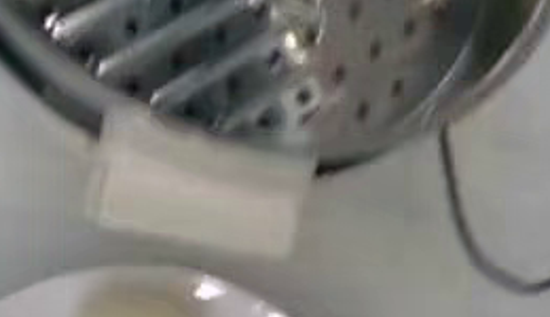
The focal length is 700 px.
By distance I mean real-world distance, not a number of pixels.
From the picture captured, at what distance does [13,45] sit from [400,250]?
310mm

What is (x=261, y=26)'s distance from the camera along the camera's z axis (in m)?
0.358

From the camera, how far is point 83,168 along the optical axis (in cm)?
46.7

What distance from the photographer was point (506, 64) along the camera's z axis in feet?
1.002

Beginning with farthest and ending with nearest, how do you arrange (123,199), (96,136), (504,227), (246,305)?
(504,227)
(246,305)
(96,136)
(123,199)

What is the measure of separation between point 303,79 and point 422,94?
0.210 ft

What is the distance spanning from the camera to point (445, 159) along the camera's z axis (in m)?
0.527

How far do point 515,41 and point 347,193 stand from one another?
0.217 metres

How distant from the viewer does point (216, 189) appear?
284 mm

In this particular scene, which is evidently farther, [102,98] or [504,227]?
[504,227]

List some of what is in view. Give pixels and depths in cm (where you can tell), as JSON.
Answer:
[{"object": "steamer", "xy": [233, 32], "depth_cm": 35.3}, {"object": "black cable", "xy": [523, 286]}]

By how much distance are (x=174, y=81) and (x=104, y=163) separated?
76 mm

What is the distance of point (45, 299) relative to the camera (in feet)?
1.394

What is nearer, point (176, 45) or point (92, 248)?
point (176, 45)

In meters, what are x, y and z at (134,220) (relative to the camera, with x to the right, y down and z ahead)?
(-0.055, 0.025, 0.280)

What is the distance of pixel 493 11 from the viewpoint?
0.356 metres

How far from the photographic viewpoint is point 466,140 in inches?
21.34

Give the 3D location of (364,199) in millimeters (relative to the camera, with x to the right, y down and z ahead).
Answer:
(67, 31, 512)
